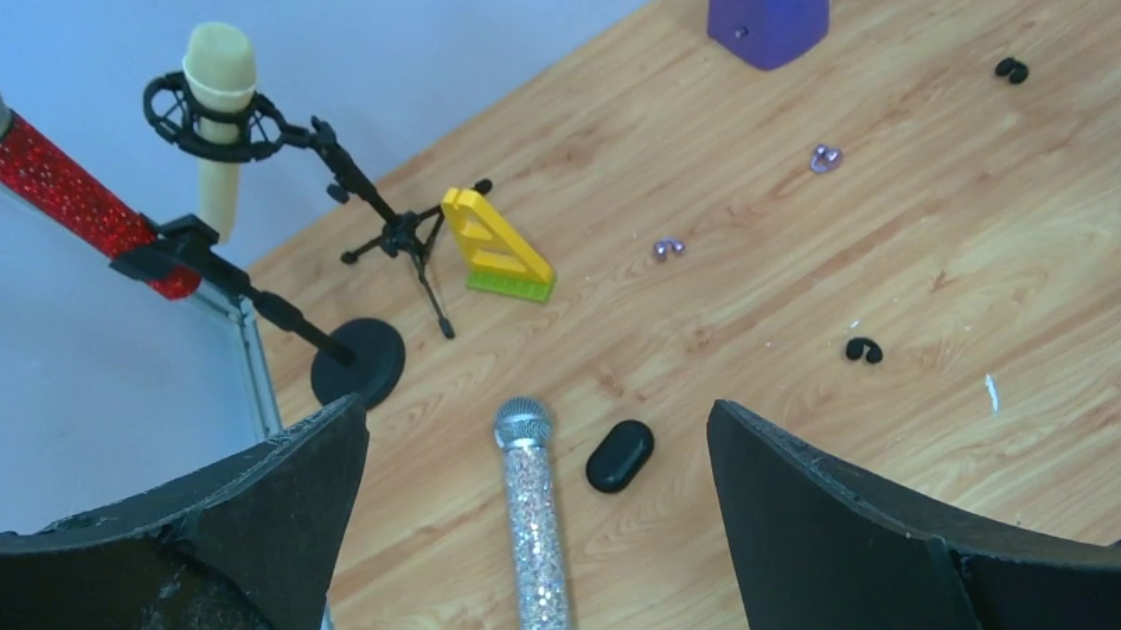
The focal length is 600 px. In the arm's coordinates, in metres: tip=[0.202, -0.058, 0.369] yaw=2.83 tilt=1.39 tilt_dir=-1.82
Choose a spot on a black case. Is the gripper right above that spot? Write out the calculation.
Black case: at (621, 454)
Going straight down, the gripper lands at: (704, 577)
Gap right in the picture ≈ -0.053 m
Gap up in the picture ≈ 0.093 m
Picture right, in the arm's axes = (cos(yaw), sin(yaw)) = (cos(2.83), sin(2.83)) = (-0.952, 0.307)
Picture up, in the arm's axes = (-sin(yaw), cos(yaw)) = (-0.307, -0.952)
Move = gap right * picture right + gap up * picture up = -0.053 * (-0.952, 0.307) + 0.093 * (-0.307, -0.952) = (0.022, -0.105) m
Target = tip + move = (0.202, -0.058) + (0.022, -0.105) = (0.224, -0.163) m
Distance to move = sqrt(0.022^2 + (-0.105)^2) = 0.107 m
Lined up (within 0.02 m)? 0.107 >= 0.02, so no
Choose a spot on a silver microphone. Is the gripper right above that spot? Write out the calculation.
Silver microphone: at (537, 534)
Going straight down, the gripper lands at: (704, 577)
Gap right in the picture ≈ -0.119 m
Gap up in the picture ≈ 0.031 m
Picture right, in the arm's axes = (cos(yaw), sin(yaw)) = (cos(2.83), sin(2.83)) = (-0.952, 0.307)
Picture up, in the arm's axes = (-sin(yaw), cos(yaw)) = (-0.307, -0.952)
Move = gap right * picture right + gap up * picture up = -0.119 * (-0.952, 0.307) + 0.031 * (-0.307, -0.952) = (0.104, -0.066) m
Target = tip + move = (0.202, -0.058) + (0.104, -0.066) = (0.306, -0.124) m
Distance to move = sqrt(0.104^2 + (-0.066)^2) = 0.123 m
Lined up (within 0.02 m)? 0.123 >= 0.02, so no
